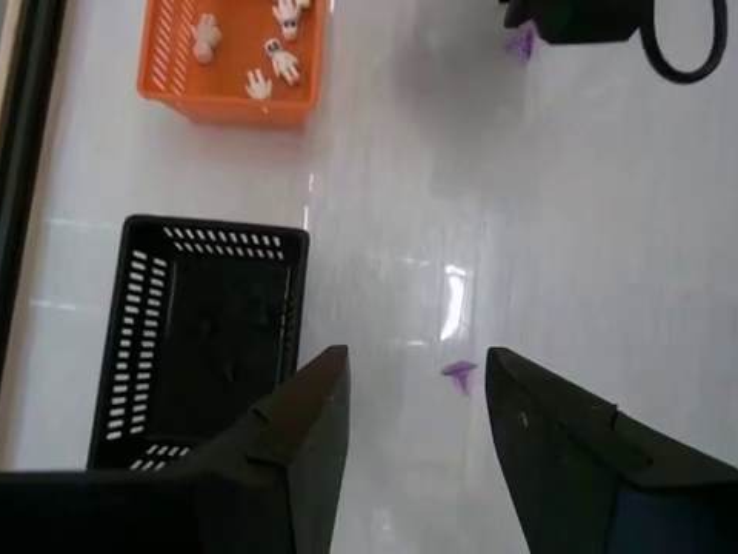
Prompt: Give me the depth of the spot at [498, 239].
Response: 14.4 inches

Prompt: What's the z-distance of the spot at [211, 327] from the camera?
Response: 13.5 inches

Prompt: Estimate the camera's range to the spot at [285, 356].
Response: 13.4 inches

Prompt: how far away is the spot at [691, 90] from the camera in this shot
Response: 15.4 inches

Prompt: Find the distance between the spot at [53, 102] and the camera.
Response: 14.4 inches

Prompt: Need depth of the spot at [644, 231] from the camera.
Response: 14.7 inches

